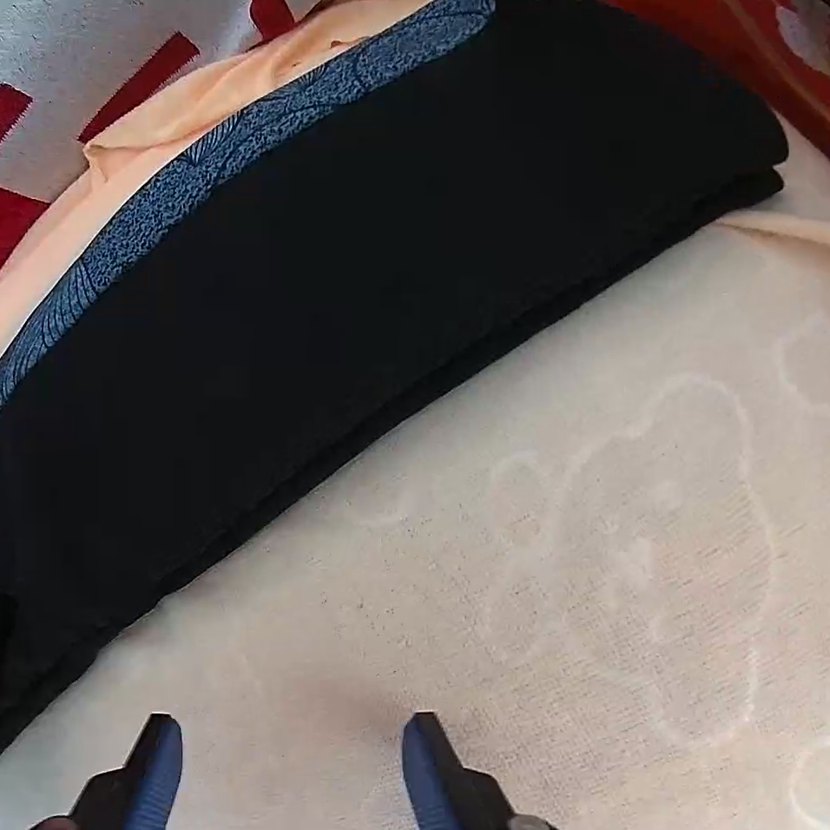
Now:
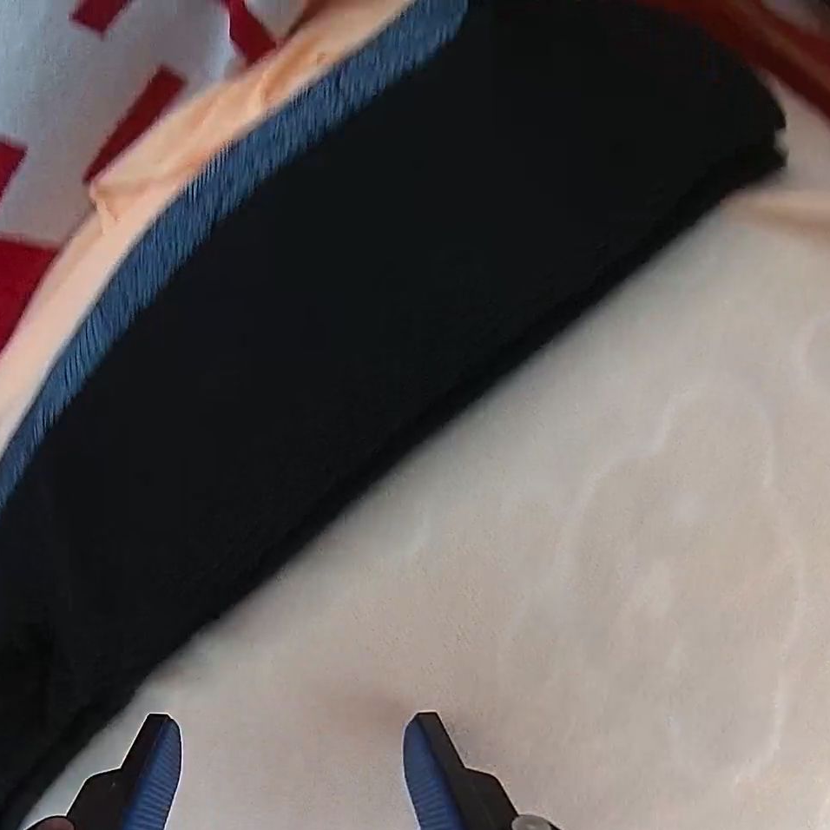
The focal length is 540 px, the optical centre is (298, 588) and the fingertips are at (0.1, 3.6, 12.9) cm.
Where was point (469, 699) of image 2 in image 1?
[448, 663]
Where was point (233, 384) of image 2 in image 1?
[221, 343]
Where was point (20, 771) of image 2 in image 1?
out of view
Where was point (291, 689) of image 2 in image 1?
[261, 654]
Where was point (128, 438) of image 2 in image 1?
[106, 393]
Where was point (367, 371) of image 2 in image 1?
[360, 340]
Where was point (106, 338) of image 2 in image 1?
[89, 290]
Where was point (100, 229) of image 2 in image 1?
[90, 188]
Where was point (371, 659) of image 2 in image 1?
[347, 622]
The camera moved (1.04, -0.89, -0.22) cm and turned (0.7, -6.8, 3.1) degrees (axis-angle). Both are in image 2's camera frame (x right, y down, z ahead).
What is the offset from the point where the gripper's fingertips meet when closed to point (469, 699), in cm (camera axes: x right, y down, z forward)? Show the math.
Match in image 1: (448, 663)
Lens distortion: small
With the camera's turn undone = (448, 663) rotated by (-0.7, 6.8, -3.1) degrees = (524, 663)
Shift in x = 524 - 469 = 55 px
Pixels from centre = 524 - 298 = 226 px
Depth = (focal length × move right - pixels from centre × move ahead) / shift = (540 × 1.04 - 226 × (-0.22)) / 55 = (561.6 - (-49.72)) / 55 = 611.32 / 55 = 11.1 cm
Right of the camera ≈ 3.7 cm
Down from the camera ≈ 2.4 cm
From the fingertips = (right, down, depth) - fingertips = (3.7, 2.4, 11.1) - (0.1, 3.6, 12.9) = (3.6, -1.2, -1.8) cm
Between the fingers? maybe
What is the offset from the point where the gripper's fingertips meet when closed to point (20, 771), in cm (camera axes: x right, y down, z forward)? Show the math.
Match in image 1: out of view, so can't triangulate
Depth by eye ≈ 25.0 cm
Right of the camera ≈ -14.9 cm
Down from the camera ≈ 9.8 cm
From the fingertips = (right, down, depth) - fingertips = (-14.9, 9.8, 25.0) - (0.1, 3.6, 12.9) = (-15.0, 6.2, 12.1) cm
Between the fingers? no
